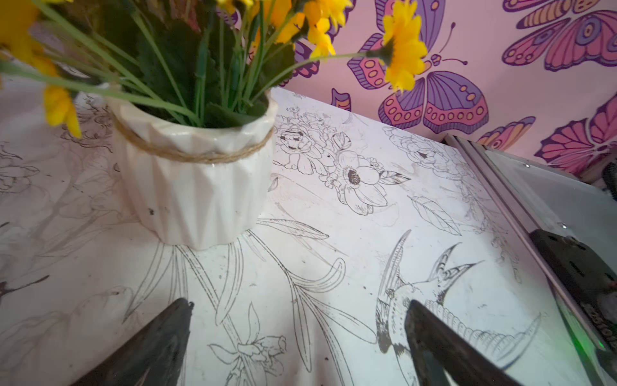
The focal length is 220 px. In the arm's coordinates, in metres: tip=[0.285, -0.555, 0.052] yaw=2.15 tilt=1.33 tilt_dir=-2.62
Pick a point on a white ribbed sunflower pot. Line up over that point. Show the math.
White ribbed sunflower pot: pixel (198, 203)
Spot straight below the gripper: (282, 340)
Offset right in the picture ≈ -0.056 m
Offset up in the picture ≈ 0.044 m
Picture right, in the arm's axes = (cos(yaw), sin(yaw)) = (cos(2.15), sin(2.15)) = (-0.547, 0.837)
Picture up, in the arm's axes = (-sin(yaw), cos(yaw)) = (-0.837, -0.547)
Move = offset right × picture right + offset up × picture up = -0.056 × (-0.547, 0.837) + 0.044 × (-0.837, -0.547) = (-0.006, -0.071) m
New position = tip + move = (0.285, -0.555) + (-0.006, -0.071) = (0.279, -0.626) m
Length of the move = √((-0.006)² + (-0.071)²) = 0.071 m
Lined up to begin with (within 0.02 m)? 0.071 ≥ 0.02, so no
